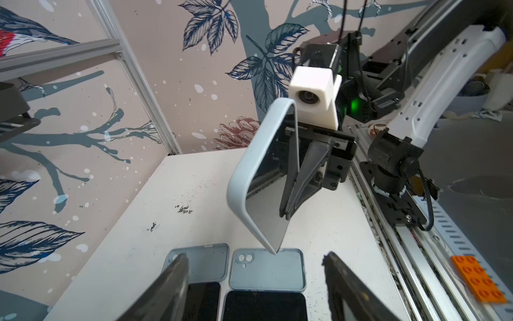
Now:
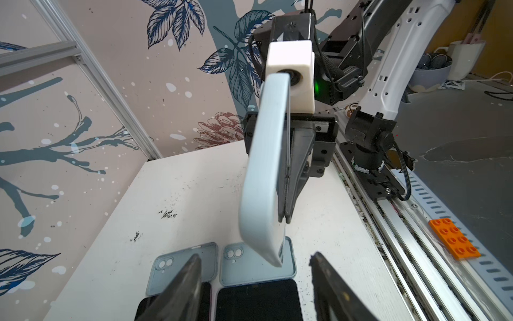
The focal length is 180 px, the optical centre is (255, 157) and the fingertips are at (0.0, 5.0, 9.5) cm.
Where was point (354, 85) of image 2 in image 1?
[390, 106]
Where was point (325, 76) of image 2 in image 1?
[362, 94]
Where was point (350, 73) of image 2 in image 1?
[388, 95]
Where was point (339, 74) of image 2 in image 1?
[377, 94]
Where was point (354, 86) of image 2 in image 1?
[390, 107]
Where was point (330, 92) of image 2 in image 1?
[364, 110]
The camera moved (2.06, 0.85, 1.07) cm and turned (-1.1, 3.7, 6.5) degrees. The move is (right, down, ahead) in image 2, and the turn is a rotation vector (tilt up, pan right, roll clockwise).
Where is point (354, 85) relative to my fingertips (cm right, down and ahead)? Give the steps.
Same point in image 1: (390, 106)
Lens distortion: small, but non-square pixels can throw off triangulation
Estimated depth: about 25.4 cm
Right of the camera: about 13.9 cm
Down from the camera: about -9.5 cm
From the fingertips = (right, down, depth) - fingertips = (13.9, -9.5, 25.4) - (0.0, 5.0, 9.5) = (13.9, -14.5, 15.9) cm
Is that point where the fingertips would close? no
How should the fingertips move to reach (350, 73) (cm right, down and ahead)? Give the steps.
Same point in image 1: (388, 95)
Lens distortion: small, but non-square pixels can throw off triangulation
Estimated depth: about 25.3 cm
Right of the camera: about 13.4 cm
Down from the camera: about -10.9 cm
From the fingertips = (right, down, depth) - fingertips = (13.4, -10.9, 25.3) - (0.0, 5.0, 9.5) = (13.4, -15.9, 15.8) cm
Is that point where the fingertips would close? no
